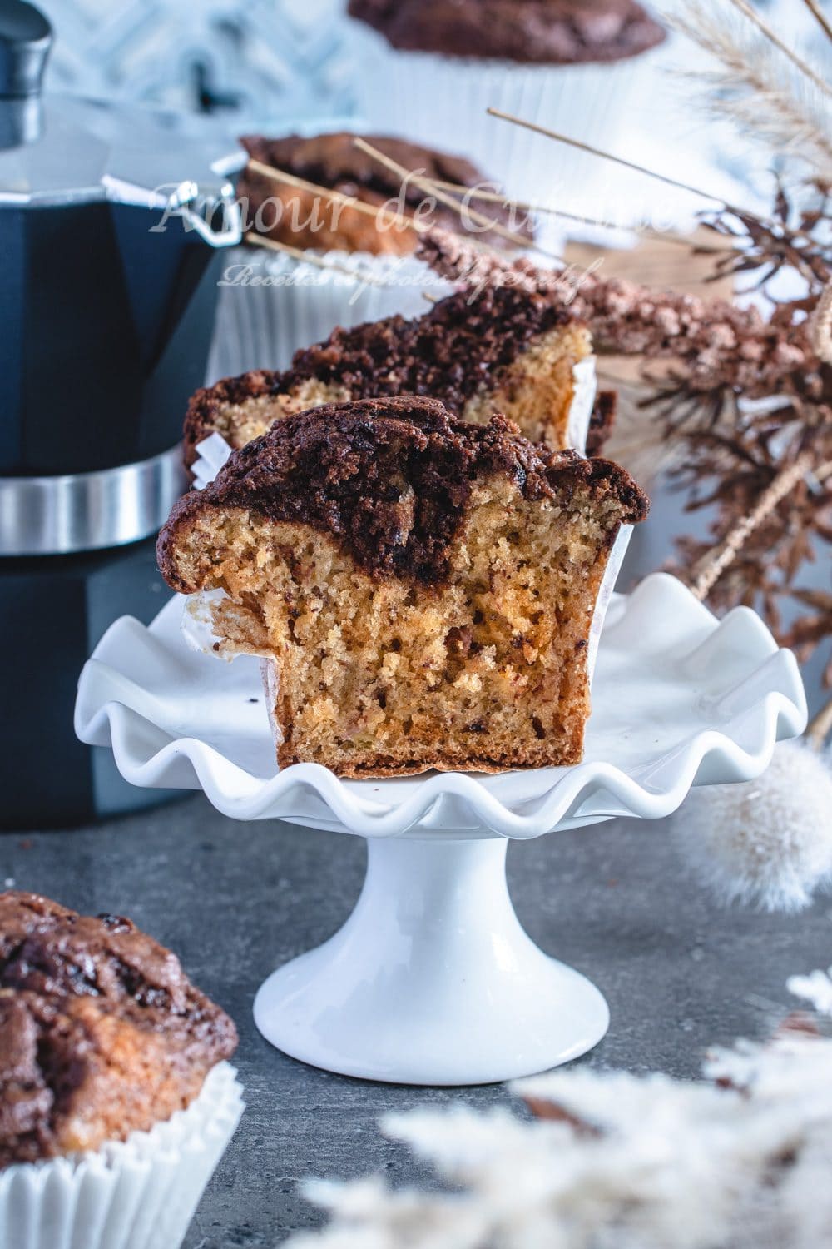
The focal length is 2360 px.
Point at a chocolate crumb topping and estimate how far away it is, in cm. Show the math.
Position in the image: (391, 481)
Opposite edges: (177, 504), (622, 470)
Size in pixels = √((622 − 177)² + (504 − 470)²) = 446 px
True size ≈ 7.6 cm
Depth = focal length × true size / size in pixels = 2360 × 7.6 / 446 = 40.2 cm
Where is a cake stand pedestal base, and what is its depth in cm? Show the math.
Position in the image: (432, 977)
Opposite edges: (267, 979), (586, 979)
Size in pixels = 586 − 267 = 319 px
True size ≈ 5.9 cm
Depth = focal length × true size / size in pixels = 2360 × 5.9 / 319 = 43.6 cm
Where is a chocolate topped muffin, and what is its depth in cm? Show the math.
Position in the image: (406, 586)
Opposite edges: (170, 522), (592, 634)
Size in pixels = √((592 − 170)² + (634 − 522)²) = 437 px
True size ≈ 7.5 cm
Depth = focal length × true size / size in pixels = 2360 × 7.5 / 437 = 40.5 cm
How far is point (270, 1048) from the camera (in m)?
0.439
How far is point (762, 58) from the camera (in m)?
0.502
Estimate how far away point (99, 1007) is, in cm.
36.1
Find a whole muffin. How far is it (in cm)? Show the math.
Position in the image: (361, 184)
Opposite edges: (239, 184), (527, 226)
Size in pixels = √((527 − 239)² + (226 − 184)²) = 291 px
True size ≈ 7.8 cm
Depth = focal length × true size / size in pixels = 2360 × 7.8 / 291 = 63.3 cm
